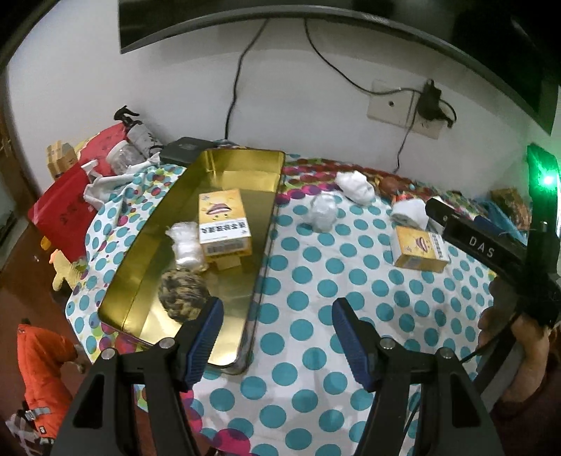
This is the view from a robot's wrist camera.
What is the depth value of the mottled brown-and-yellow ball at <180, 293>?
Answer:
0.172 m.
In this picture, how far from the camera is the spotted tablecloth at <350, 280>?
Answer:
0.248 m.
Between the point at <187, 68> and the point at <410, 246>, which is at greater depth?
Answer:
The point at <187, 68>.
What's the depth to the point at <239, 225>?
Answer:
0.215 m.
